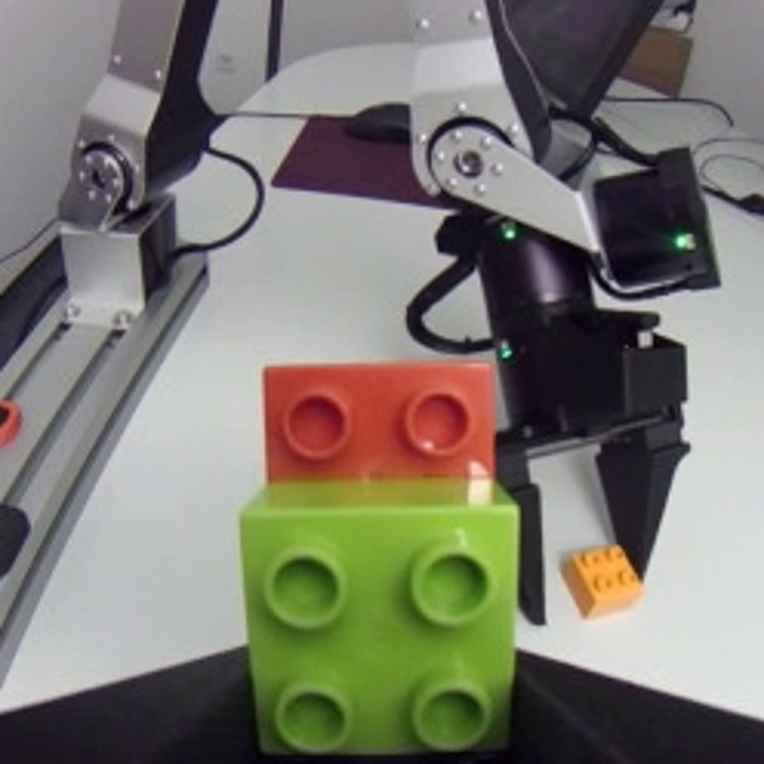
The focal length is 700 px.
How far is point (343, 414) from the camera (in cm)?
9.3
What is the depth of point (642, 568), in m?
0.372
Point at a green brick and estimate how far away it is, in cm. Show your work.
Location: (377, 556)
Endpoints: (247, 617), (512, 617)
Span in the image = 512 - 247 = 265 px
True span ≈ 3.2 cm
Depth = focal length × true span / span in the image = 700 × 3.2 / 265 = 8.5 cm
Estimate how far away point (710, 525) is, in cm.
42.2
